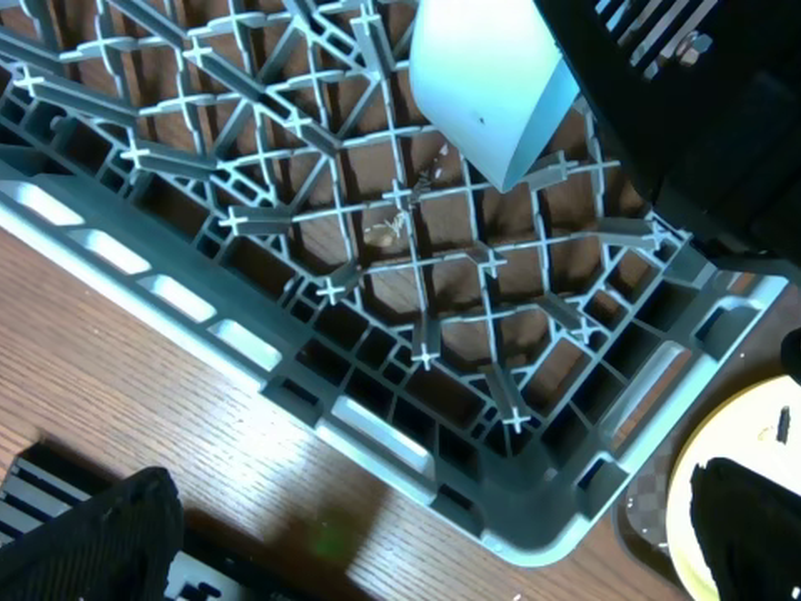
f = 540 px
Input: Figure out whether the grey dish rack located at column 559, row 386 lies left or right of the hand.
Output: right
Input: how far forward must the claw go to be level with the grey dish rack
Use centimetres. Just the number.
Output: 21.4
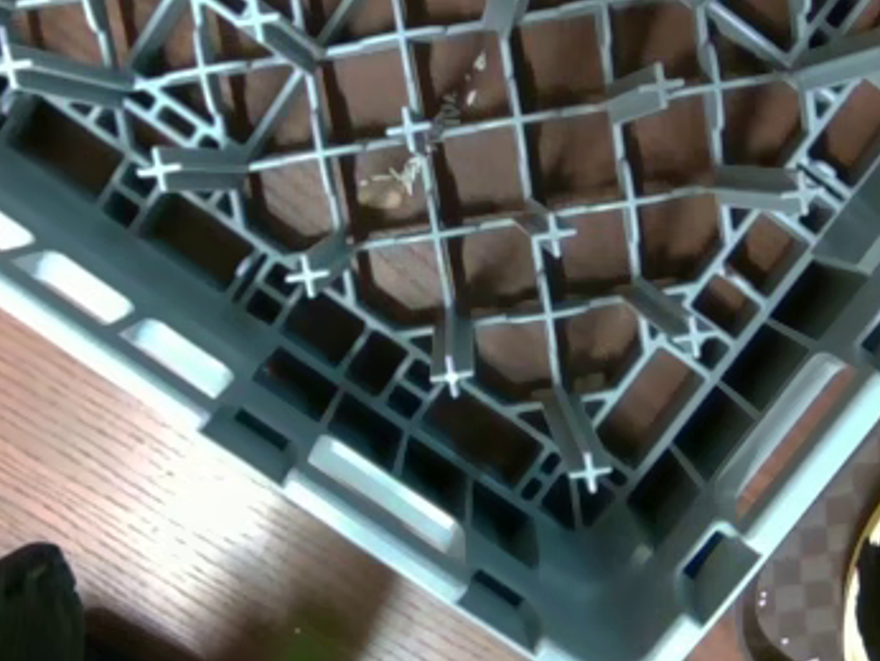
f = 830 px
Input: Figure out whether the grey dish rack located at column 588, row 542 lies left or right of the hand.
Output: right
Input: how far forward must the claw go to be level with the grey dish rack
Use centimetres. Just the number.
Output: 18.1
